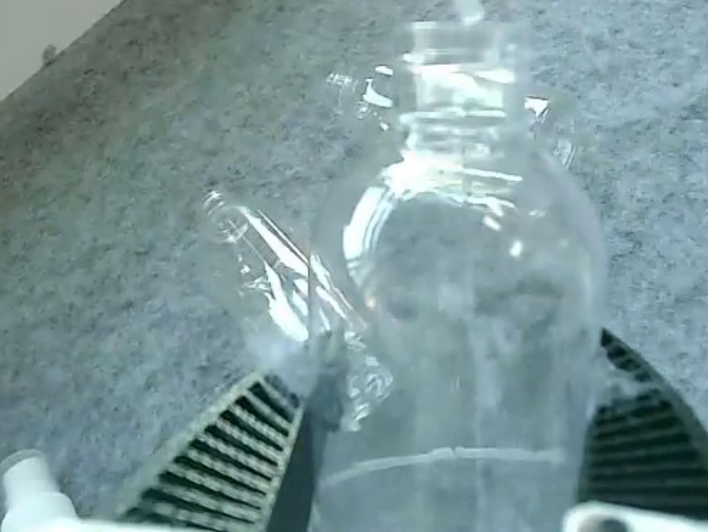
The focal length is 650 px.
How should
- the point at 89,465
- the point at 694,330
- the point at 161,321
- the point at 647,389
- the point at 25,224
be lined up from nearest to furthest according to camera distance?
the point at 647,389 < the point at 694,330 < the point at 89,465 < the point at 161,321 < the point at 25,224

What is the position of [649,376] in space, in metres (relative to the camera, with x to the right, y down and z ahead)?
(0.048, 0.018, 0.104)

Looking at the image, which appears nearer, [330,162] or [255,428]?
[255,428]

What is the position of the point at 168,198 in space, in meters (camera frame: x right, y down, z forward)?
(-0.090, -0.033, 0.314)

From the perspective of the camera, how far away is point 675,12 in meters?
0.283

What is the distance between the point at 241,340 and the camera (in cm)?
24.9

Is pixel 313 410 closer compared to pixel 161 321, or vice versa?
pixel 313 410

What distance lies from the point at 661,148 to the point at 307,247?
0.468 ft

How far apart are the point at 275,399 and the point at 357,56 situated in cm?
26.2

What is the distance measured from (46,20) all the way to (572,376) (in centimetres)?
43.9

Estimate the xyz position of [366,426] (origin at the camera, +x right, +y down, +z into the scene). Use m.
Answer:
(0.002, 0.026, 0.107)

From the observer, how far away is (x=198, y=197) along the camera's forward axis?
0.308 m

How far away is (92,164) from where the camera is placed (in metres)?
0.351

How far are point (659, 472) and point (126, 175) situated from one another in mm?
303

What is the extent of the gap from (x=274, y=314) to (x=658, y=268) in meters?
0.138

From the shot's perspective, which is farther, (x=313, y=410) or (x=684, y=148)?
(x=684, y=148)

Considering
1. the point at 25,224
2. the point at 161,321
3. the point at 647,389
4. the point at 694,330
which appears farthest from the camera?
the point at 25,224

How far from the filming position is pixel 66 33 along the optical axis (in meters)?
0.438

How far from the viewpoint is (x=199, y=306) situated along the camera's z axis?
26.6 centimetres

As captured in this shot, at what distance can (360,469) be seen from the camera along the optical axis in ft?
0.350

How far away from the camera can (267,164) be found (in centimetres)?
30.7

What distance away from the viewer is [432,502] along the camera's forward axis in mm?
102
